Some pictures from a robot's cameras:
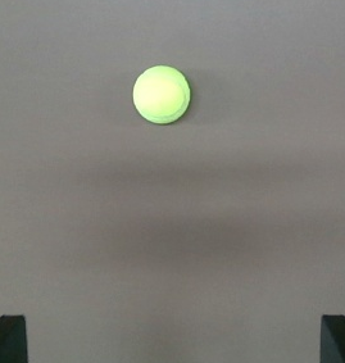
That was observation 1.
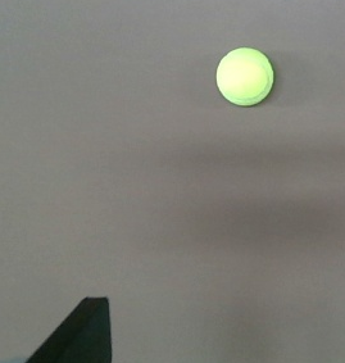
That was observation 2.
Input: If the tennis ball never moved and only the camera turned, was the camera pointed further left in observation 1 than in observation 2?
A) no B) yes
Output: A) no
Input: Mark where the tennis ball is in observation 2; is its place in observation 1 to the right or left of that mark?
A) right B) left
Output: B) left
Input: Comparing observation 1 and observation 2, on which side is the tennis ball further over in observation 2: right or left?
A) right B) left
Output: A) right
